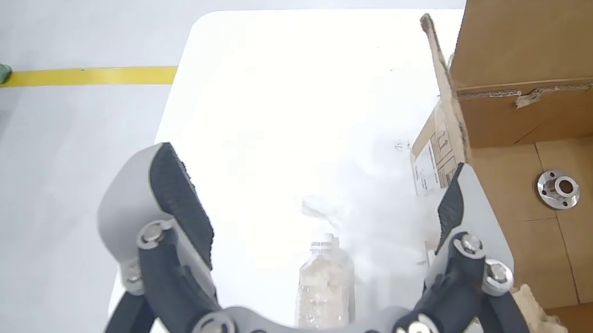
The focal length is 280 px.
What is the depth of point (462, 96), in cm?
27.7
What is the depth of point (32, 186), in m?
1.11
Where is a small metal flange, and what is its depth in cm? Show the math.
Location: (558, 188)
Edge pixels: (537, 179), (577, 202)
Size in the image = √((577 - 537)² + (202 - 179)²) = 46 px
Physical size ≈ 5.9 cm
Depth = focal length × physical size / size in the image = 280 × 5.9 / 46 = 35.9 cm
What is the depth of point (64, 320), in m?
0.92
